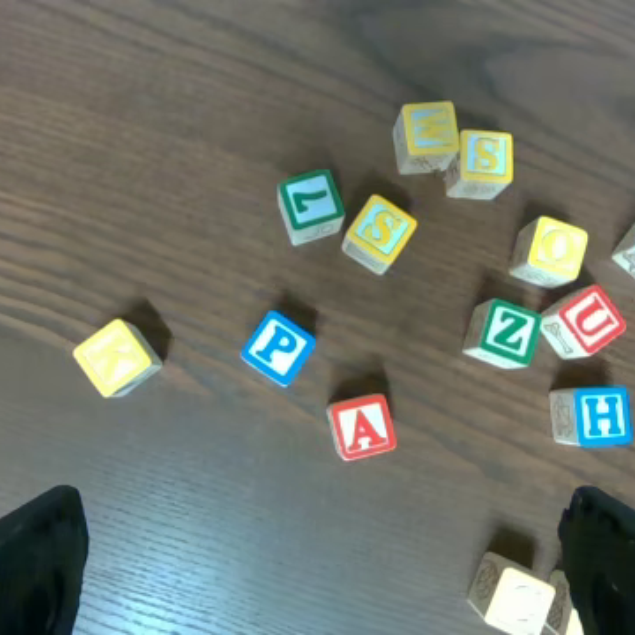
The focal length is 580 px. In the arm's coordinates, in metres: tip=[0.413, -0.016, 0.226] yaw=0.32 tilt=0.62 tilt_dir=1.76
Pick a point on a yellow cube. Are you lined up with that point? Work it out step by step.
Yellow cube: pixel (380, 231)
Where the gripper would land if it went straight down: (280, 442)
Offset right in the picture ≈ 0.052 m
Offset up in the picture ≈ 0.115 m
Picture right, in the arm's axes = (cos(yaw), sin(yaw)) = (cos(0.32), sin(0.32)) = (0.949, 0.315)
Picture up, in the arm's axes = (-sin(yaw), cos(yaw)) = (-0.315, 0.949)
Move = offset right × picture right + offset up × picture up = 0.052 × (0.949, 0.315) + 0.115 × (-0.315, 0.949) = (0.013, 0.126) m
New position = tip + move = (0.413, -0.016) + (0.013, 0.126) = (0.426, 0.110) m
Distance to move = √(0.013² + 0.126²) = 0.127 m
Lined up (within 0.02 m)? 0.127 ≥ 0.02, so no
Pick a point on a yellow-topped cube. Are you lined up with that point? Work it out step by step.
Yellow-topped cube: pixel (478, 175)
Where the gripper would land if it went straight down: (280, 442)
Offset right in the picture ≈ 0.108 m
Offset up in the picture ≈ 0.150 m
Picture right, in the arm's axes = (cos(yaw), sin(yaw)) = (cos(0.32), sin(0.32)) = (0.949, 0.315)
Picture up, in the arm's axes = (-sin(yaw), cos(yaw)) = (-0.315, 0.949)
Move = offset right × picture right + offset up × picture up = 0.108 × (0.949, 0.315) + 0.150 × (-0.315, 0.949) = (0.055, 0.176) m
New position = tip + move = (0.413, -0.016) + (0.055, 0.176) = (0.468, 0.160) m
Distance to move = √(0.055² + 0.176²) = 0.184 m
Lined up (within 0.02 m)? 0.184 ≥ 0.02, so no
